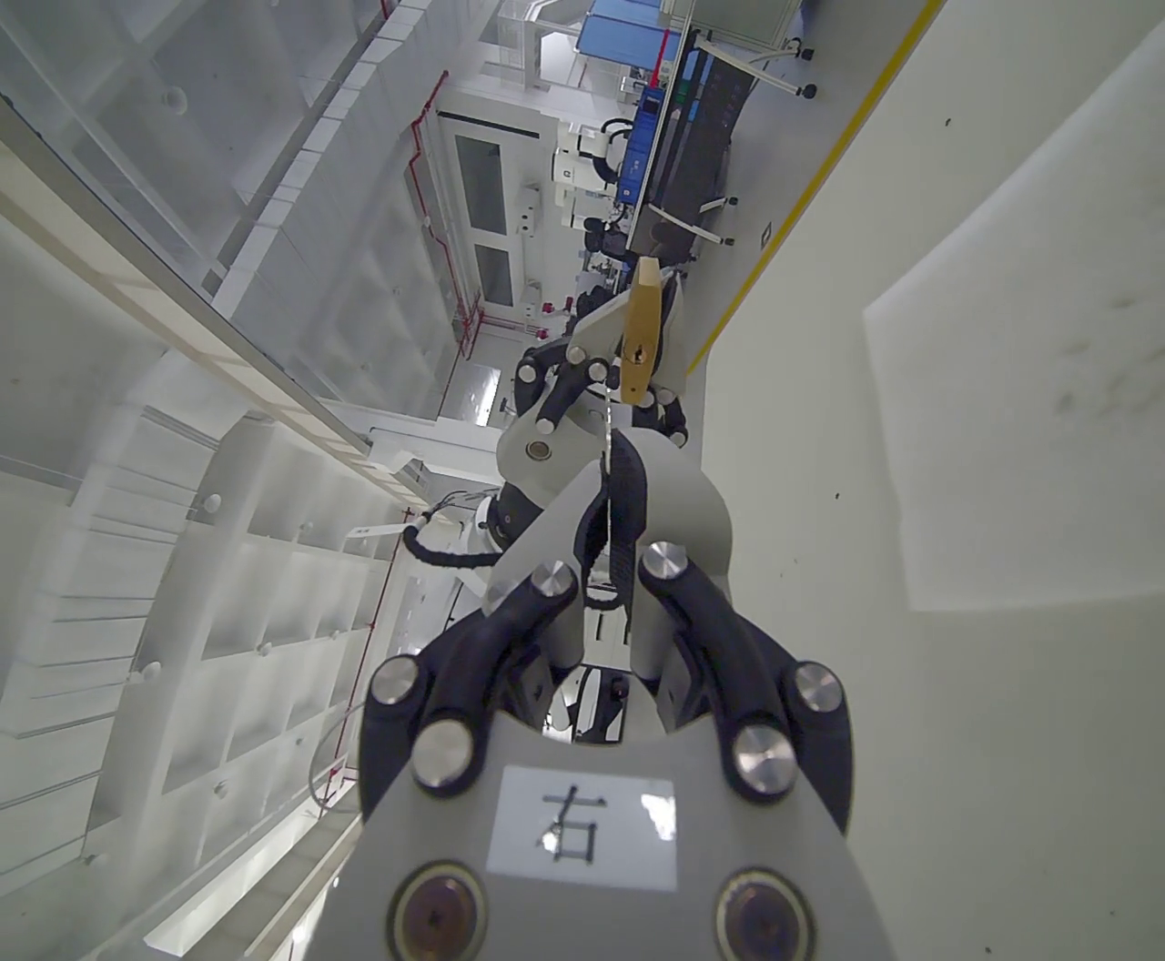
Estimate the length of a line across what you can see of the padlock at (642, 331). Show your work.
True span ≈ 5.4 cm
Endpoints: (633, 405), (651, 258)
Span in pixels = sqrt((651 - 633)^2 + (405 - 258)^2) = 148 px
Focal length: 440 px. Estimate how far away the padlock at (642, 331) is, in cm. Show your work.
Depth = focal length * true span / span in pixels = 440 * 5.4 / 148 = 16.1 cm
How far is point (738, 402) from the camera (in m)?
0.503
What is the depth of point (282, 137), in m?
3.055
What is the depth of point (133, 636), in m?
2.576
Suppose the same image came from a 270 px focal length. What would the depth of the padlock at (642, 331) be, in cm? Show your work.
Depth = focal length * true span / span in pixels = 270 * 5.4 / 148 = 9.9 cm
